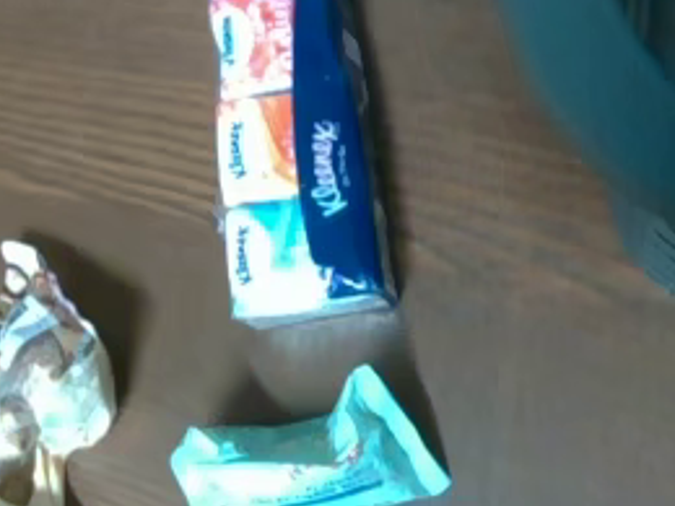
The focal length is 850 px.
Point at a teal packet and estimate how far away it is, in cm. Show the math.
Pixel: (338, 465)
Endpoints: (190, 503), (413, 426)
Size in the image = √((413 - 190)² + (503 - 426)²) = 236 px
Real size ≈ 11.3 cm
Distance = focal length · real size / size in the image = 850 · 11.3 / 236 = 40.7 cm
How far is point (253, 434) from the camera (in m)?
0.406
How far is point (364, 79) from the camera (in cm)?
45.8
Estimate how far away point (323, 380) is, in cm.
43.6
